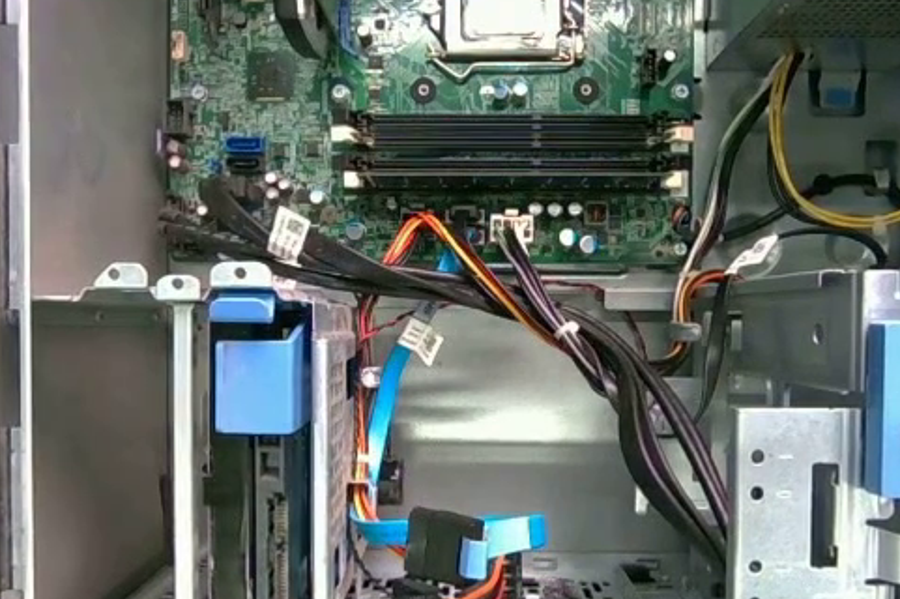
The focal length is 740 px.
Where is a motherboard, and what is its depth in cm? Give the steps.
Pixel: (466, 51)
Opposite edges: (171, 75), (691, 75)
Apparent size = 691 - 171 = 520 px
True size: about 24.3 cm
Depth = focal length * true size / apparent size = 740 * 24.3 / 520 = 34.6 cm
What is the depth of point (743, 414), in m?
0.197
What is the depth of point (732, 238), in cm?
34.7
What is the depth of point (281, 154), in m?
0.344
